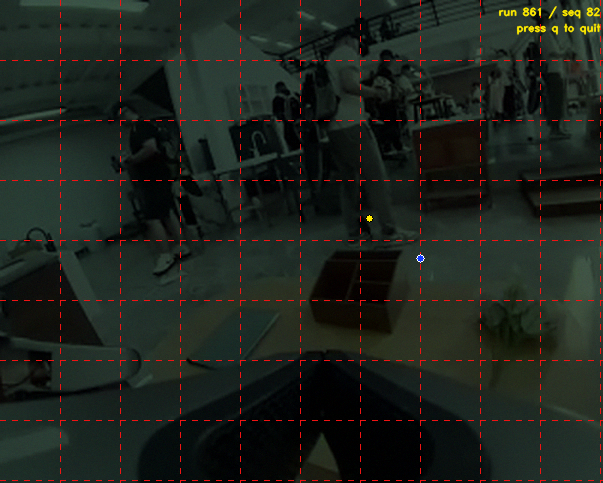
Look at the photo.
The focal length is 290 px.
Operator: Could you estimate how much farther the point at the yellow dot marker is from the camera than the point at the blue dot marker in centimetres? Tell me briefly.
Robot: The point at the yellow dot marker is farther by 46 cm.
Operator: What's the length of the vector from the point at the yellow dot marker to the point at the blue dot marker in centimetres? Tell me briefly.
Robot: Best guess: 58 cm.
